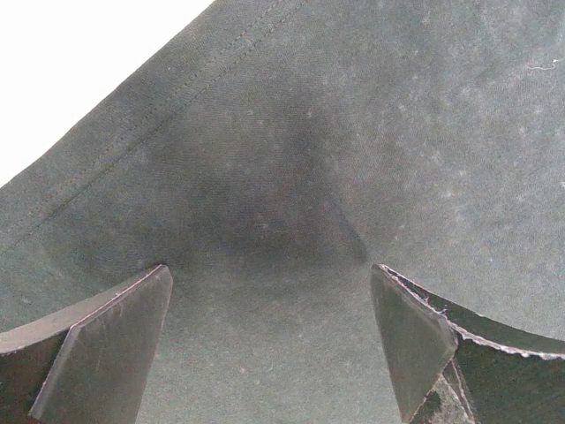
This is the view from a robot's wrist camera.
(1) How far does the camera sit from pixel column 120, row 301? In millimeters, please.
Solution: About 102 millimeters
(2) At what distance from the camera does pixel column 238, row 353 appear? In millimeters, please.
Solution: About 170 millimeters
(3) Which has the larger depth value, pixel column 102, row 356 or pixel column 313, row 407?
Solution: Pixel column 313, row 407
